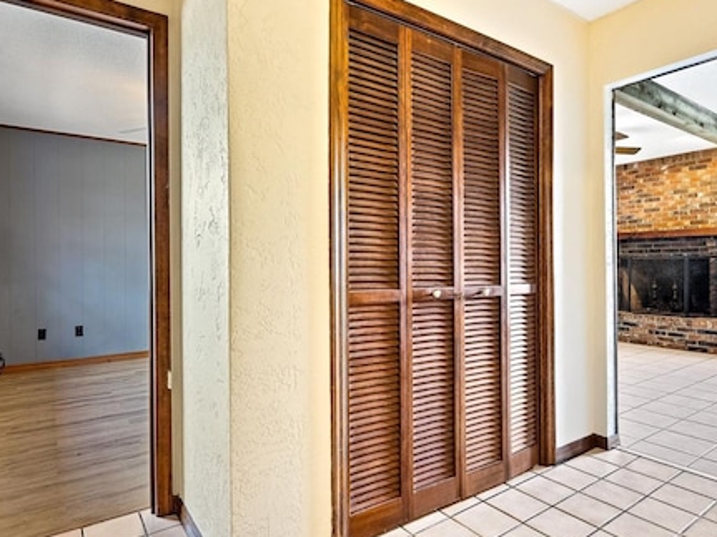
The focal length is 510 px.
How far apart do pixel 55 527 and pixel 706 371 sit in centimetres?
540

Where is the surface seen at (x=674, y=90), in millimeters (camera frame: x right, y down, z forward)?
(2524, -1422, 3921)

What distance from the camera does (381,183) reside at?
2.02 m

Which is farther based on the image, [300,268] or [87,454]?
[87,454]

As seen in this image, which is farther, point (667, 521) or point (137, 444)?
point (137, 444)

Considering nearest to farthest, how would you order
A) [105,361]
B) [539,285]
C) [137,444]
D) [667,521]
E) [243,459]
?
[243,459]
[667,521]
[539,285]
[137,444]
[105,361]

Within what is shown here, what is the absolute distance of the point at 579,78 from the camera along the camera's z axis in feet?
9.20

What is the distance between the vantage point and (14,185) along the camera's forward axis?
5194 mm

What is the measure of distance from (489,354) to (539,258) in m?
0.61

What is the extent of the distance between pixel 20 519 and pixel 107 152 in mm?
4367

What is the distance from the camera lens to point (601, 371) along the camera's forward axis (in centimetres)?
287

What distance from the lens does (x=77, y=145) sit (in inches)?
217

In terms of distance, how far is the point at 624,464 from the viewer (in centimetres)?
268

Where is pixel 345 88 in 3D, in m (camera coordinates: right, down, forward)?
(-0.05, -0.66, 1.85)

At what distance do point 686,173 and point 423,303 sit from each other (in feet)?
18.8

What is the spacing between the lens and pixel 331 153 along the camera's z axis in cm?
182

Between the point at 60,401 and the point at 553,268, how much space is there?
3769 mm

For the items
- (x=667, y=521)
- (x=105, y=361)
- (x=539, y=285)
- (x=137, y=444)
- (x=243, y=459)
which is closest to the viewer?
(x=243, y=459)

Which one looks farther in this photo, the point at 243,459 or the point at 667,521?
the point at 667,521

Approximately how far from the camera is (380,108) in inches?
79.0

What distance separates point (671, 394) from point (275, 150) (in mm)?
3965

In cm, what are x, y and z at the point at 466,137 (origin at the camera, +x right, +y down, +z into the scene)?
(50, -61, 233)

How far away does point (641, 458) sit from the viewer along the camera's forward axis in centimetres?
276
